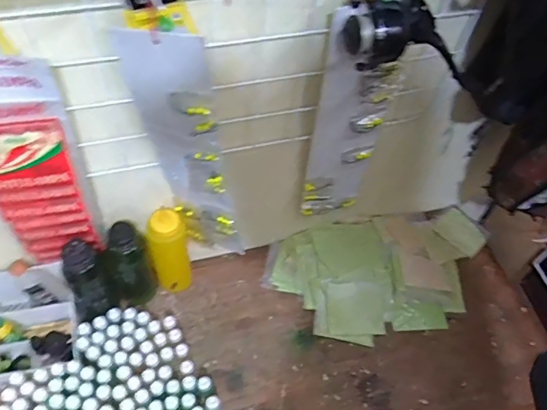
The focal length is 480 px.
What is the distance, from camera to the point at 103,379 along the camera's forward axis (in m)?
0.699

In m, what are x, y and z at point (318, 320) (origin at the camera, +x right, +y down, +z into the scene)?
(0.077, 0.197, 0.820)

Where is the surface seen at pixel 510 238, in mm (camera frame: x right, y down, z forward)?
(470, 67, 970)

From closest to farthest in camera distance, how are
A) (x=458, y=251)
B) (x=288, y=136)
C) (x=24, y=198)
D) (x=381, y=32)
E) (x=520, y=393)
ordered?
(x=381, y=32) < (x=24, y=198) < (x=288, y=136) < (x=520, y=393) < (x=458, y=251)

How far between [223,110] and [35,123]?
0.218 meters

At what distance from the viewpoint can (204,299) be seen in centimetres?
82.2

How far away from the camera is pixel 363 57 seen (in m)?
0.517

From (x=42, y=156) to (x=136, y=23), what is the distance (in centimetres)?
19.5

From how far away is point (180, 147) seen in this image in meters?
0.587

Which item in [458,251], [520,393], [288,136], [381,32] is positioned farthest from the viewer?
[458,251]

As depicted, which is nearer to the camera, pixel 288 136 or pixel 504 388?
pixel 288 136

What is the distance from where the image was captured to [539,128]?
25.07 inches

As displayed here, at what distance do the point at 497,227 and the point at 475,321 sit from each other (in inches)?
9.46

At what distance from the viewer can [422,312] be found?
32.82 inches

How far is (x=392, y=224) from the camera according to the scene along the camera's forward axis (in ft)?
3.056

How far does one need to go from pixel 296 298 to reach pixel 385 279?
15.9 centimetres

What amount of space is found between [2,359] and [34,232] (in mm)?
239

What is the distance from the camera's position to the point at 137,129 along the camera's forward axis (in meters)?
0.572

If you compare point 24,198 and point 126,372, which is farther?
point 126,372

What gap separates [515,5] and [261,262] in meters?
0.557

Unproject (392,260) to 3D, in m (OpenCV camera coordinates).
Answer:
(0.215, 0.101, 0.872)

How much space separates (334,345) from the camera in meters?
0.800
